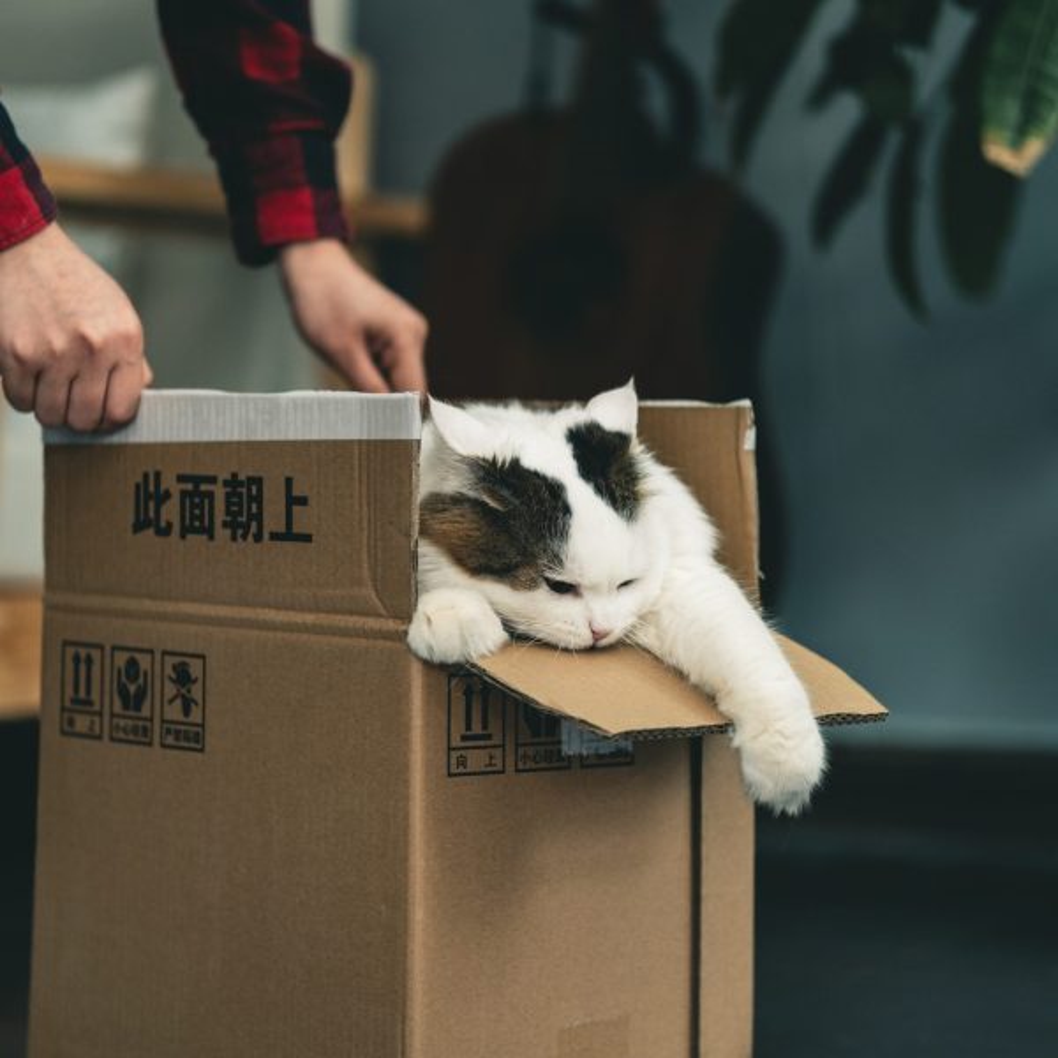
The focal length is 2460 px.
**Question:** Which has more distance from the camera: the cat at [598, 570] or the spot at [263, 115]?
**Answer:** I'd go with the spot at [263, 115].

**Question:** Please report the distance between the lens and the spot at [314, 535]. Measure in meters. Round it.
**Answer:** 1.44 meters.

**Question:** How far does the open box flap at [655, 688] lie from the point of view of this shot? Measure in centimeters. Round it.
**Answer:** That's 143 centimeters.

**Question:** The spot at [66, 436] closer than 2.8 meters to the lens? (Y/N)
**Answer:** Y

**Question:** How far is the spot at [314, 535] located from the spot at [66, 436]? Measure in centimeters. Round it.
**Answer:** Looks like 23 centimeters.

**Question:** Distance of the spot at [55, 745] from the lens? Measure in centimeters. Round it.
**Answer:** Approximately 158 centimeters.

